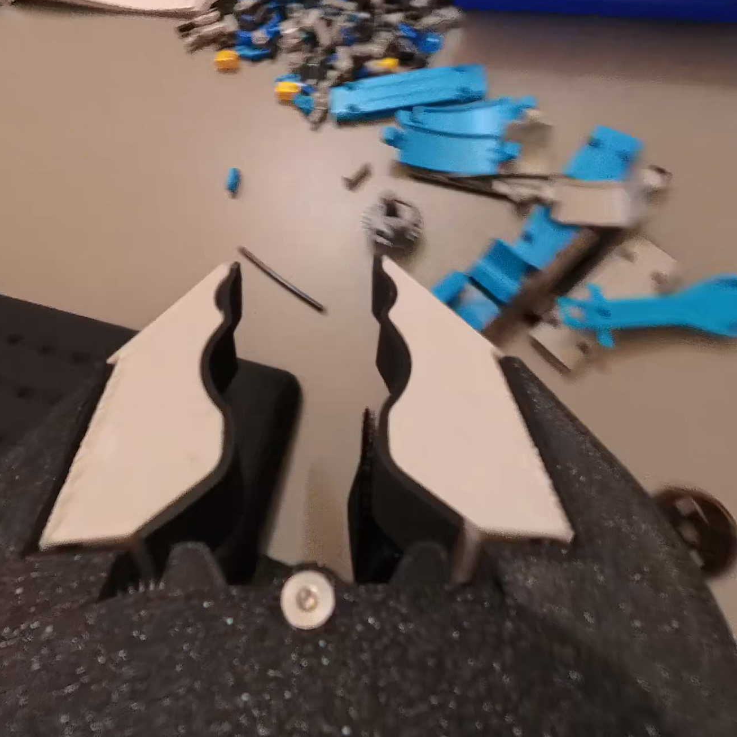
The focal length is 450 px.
Behind the spot at <489, 243>, at a greater camera distance, sits the spot at <61, 68>, by 44 millimetres.
The spot at <385, 153> sits 253 millimetres from the camera.
The distance between the lens and the spot at <231, 151> is 260 millimetres.
